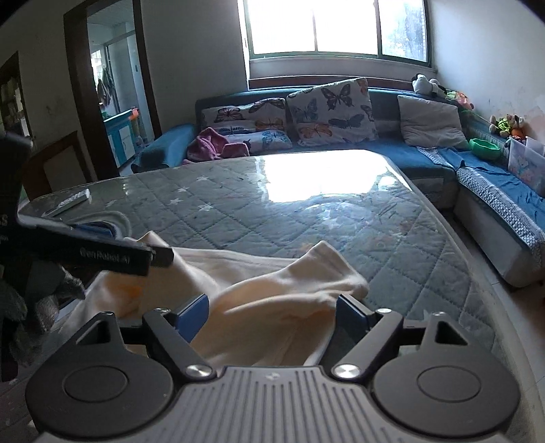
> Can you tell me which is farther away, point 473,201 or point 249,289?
point 473,201
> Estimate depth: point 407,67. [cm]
198.3
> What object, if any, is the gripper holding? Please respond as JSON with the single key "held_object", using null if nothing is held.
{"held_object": null}
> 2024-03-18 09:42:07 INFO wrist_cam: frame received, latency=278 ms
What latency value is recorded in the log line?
278 ms
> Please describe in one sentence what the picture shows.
The picture shows a crumpled cloth lying on a table in front of black gripper parts, with a blue sofa, cushions and a bright window in the background.
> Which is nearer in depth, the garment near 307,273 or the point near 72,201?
garment
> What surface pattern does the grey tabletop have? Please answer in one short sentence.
The grey tabletop has a fine speckled pattern.
